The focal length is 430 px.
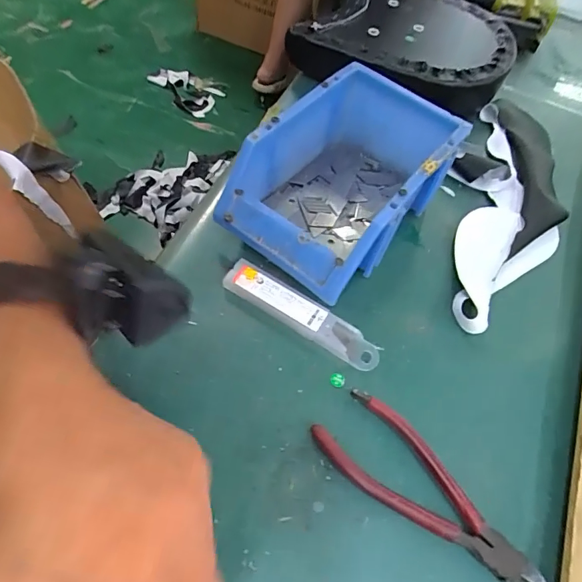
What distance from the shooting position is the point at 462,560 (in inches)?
10.00

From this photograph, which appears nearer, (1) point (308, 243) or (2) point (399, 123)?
(1) point (308, 243)

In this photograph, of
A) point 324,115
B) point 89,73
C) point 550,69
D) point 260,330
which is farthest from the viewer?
point 89,73

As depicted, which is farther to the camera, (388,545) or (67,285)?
(388,545)

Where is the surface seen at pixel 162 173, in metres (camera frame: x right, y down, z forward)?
(-0.387, -0.353, 1.310)

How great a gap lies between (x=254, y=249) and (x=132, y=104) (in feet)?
4.360

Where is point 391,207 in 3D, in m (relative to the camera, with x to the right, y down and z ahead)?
(0.068, -0.056, 0.293)

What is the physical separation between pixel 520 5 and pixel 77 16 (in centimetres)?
185.8

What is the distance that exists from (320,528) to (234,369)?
112 millimetres

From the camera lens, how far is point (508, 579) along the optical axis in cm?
24.8

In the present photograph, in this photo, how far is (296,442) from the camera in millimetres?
281

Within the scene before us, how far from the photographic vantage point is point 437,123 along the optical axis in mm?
359

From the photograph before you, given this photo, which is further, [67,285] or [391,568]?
[391,568]

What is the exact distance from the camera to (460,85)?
0.428m

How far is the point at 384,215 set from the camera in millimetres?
290

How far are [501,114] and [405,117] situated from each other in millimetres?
164

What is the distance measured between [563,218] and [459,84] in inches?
6.42

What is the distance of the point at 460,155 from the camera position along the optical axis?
0.421 m

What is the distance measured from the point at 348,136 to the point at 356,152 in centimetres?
1.9

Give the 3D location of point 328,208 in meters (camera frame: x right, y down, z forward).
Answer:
(0.033, -0.072, 0.378)

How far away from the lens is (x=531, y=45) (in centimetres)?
53.8

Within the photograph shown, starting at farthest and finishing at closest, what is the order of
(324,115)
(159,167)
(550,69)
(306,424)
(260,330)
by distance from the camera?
(159,167) > (550,69) > (324,115) > (260,330) > (306,424)

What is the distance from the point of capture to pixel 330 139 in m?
0.402
